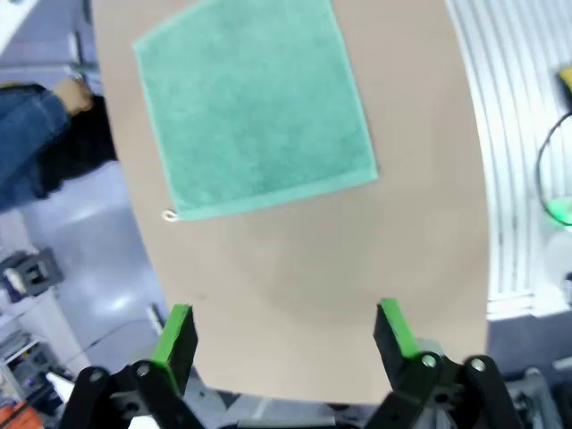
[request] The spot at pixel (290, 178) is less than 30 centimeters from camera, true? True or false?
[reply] False.
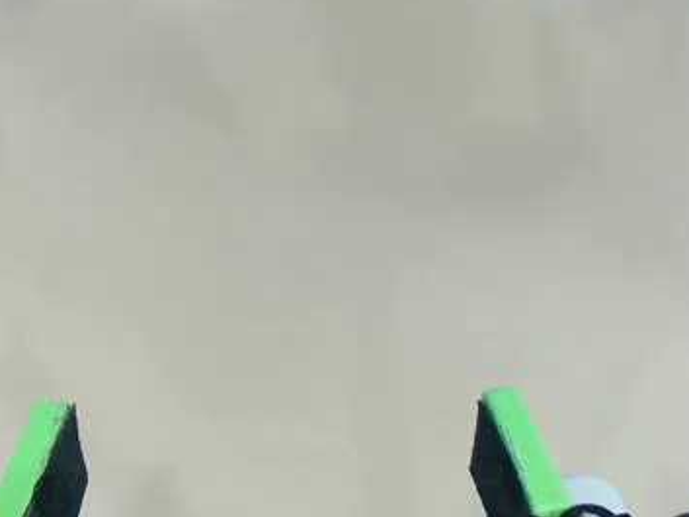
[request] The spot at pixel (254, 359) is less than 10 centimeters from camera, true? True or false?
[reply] False.
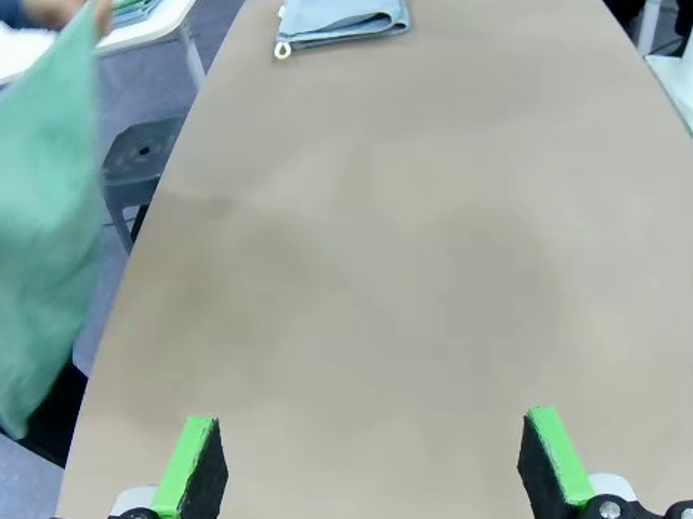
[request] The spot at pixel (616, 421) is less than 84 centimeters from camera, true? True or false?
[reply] True.
